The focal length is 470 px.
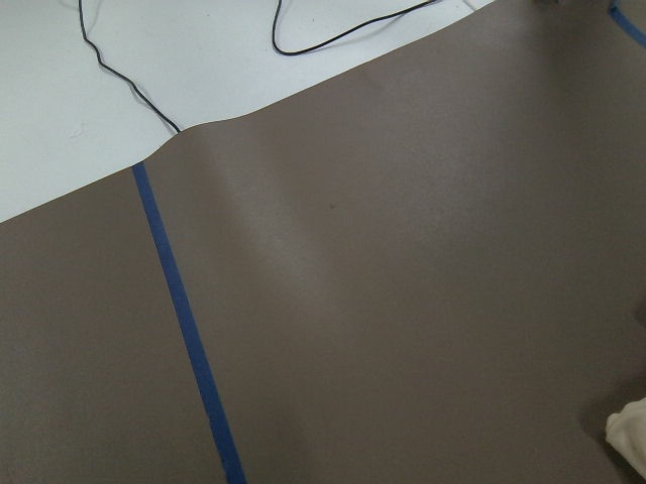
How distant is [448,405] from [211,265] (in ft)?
0.573

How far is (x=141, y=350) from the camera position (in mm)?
298

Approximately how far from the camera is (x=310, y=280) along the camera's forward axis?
0.999 feet

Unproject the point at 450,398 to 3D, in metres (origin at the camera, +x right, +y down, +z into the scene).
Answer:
(0.070, 0.085, 0.258)

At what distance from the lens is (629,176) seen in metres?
0.307

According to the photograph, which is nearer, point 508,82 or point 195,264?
point 195,264

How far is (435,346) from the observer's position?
273 mm

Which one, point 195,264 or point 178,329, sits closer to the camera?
point 178,329

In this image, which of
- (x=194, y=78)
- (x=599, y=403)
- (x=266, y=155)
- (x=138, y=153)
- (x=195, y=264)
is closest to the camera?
(x=599, y=403)

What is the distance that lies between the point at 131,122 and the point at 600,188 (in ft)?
1.601

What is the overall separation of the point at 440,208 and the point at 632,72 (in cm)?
18.7

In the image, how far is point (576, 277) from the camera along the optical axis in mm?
279

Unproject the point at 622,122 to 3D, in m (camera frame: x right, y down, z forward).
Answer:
(0.210, -0.086, 0.328)

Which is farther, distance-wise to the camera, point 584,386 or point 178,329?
point 178,329

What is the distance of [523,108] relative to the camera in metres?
0.346

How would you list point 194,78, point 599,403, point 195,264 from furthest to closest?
1. point 194,78
2. point 195,264
3. point 599,403

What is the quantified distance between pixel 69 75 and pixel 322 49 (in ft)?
1.103

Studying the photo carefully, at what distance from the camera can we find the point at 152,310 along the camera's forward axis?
0.311 metres

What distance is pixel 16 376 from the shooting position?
30.3cm

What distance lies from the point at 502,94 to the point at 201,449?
321 mm

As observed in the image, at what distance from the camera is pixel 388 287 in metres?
0.294

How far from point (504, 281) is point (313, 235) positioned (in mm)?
125

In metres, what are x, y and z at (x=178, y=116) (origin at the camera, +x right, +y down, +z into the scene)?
(-0.169, -0.150, 0.547)
